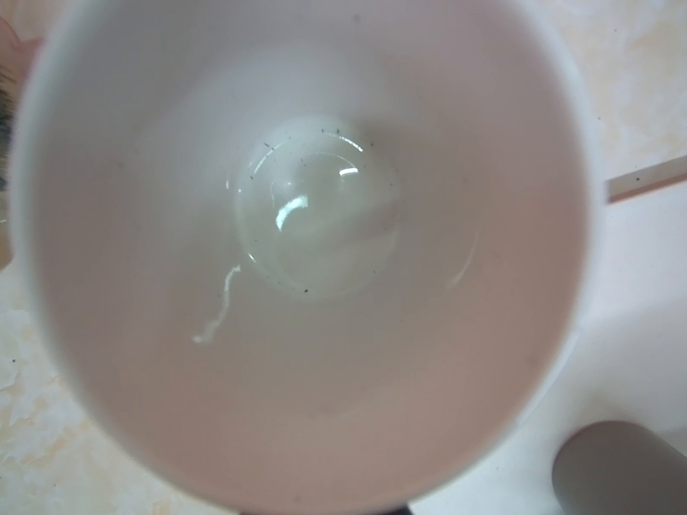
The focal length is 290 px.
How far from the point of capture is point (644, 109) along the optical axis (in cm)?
18.2

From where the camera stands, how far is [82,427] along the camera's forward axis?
221mm

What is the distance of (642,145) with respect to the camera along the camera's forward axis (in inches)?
7.28

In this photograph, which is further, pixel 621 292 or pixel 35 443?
pixel 35 443

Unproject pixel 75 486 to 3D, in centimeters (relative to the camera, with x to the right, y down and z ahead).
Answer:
(-22.3, 17.8, 22.8)

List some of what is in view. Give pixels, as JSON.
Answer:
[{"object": "lavender mug", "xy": [303, 249]}]

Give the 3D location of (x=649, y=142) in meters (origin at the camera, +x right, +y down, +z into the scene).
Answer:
(0.183, -0.065, 0.185)

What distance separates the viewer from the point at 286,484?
0.062 metres

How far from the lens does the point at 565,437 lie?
0.688ft

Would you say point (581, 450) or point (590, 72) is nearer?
point (590, 72)

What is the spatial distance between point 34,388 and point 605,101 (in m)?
0.447

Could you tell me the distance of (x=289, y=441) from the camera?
0.239ft

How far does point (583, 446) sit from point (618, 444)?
0.018 m

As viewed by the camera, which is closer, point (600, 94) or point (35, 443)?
point (600, 94)

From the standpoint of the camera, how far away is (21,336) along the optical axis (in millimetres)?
211

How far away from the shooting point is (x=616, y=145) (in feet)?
0.607

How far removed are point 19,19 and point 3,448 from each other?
0.311 m

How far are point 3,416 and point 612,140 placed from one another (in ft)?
1.586
